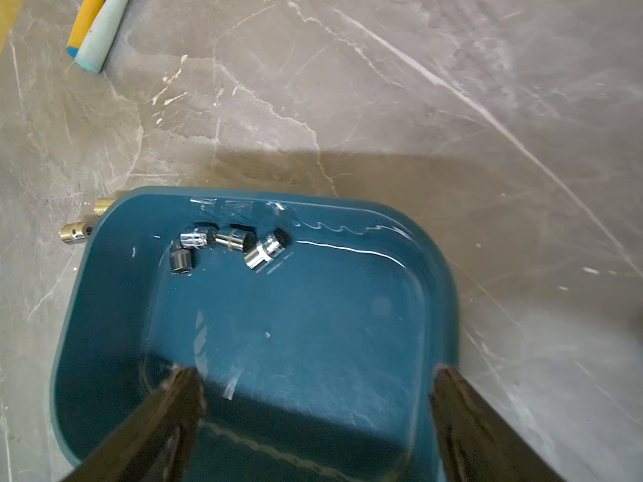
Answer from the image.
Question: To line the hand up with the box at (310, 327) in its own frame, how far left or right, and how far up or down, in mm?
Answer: Right by 3 mm, then down by 80 mm.

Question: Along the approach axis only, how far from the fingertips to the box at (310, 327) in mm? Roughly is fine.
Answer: 99 mm.

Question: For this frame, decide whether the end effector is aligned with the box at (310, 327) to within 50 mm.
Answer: Nope.

